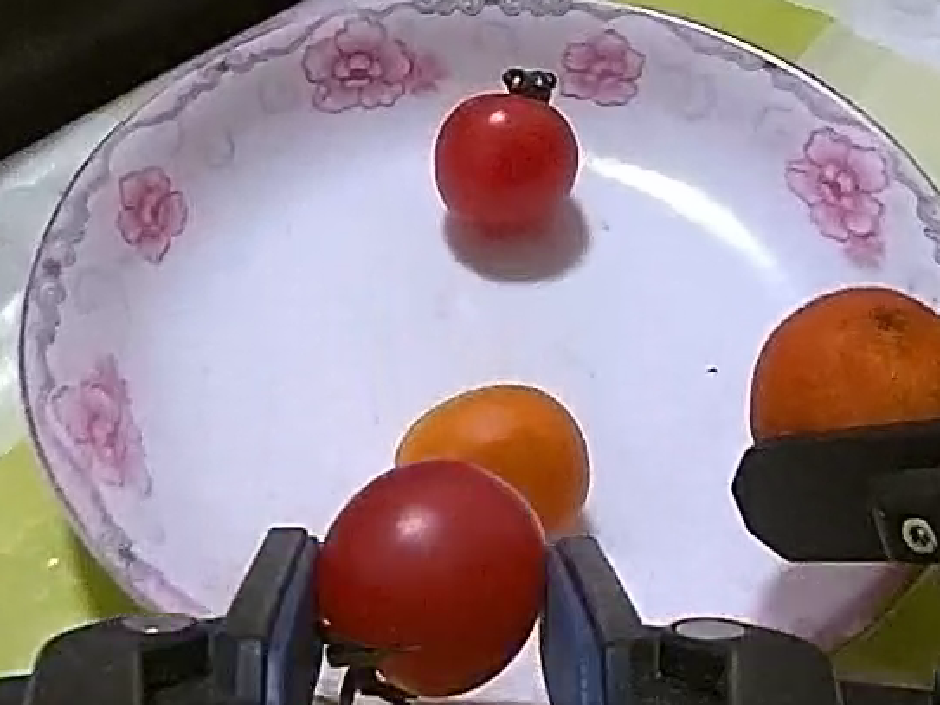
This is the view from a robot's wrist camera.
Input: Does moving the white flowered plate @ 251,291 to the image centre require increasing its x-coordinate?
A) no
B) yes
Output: B
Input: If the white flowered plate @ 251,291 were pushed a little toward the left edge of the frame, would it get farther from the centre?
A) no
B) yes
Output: B
